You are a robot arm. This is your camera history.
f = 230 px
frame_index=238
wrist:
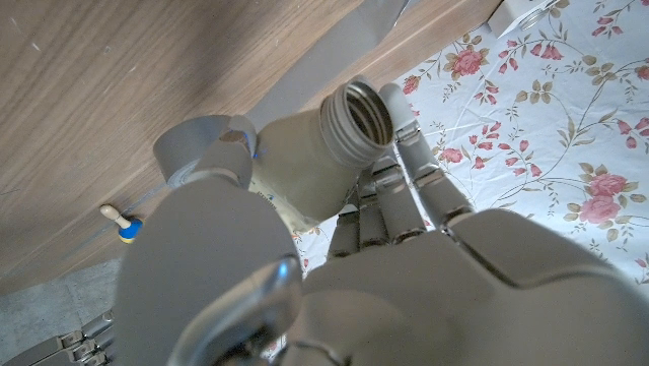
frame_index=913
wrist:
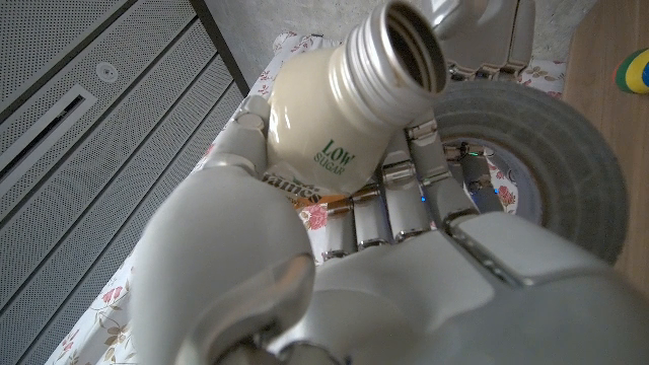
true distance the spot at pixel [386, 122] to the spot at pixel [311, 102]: 29mm
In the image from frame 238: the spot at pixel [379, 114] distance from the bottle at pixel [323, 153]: 33mm
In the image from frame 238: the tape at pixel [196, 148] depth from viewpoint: 294mm
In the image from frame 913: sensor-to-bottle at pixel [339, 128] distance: 87mm
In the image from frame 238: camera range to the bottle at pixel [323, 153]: 103mm
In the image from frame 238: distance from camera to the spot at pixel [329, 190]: 113mm
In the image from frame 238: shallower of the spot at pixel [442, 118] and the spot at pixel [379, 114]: The spot at pixel [379, 114]
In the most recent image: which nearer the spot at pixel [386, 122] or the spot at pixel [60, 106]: The spot at pixel [386, 122]
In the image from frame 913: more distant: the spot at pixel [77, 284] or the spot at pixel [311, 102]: The spot at pixel [77, 284]
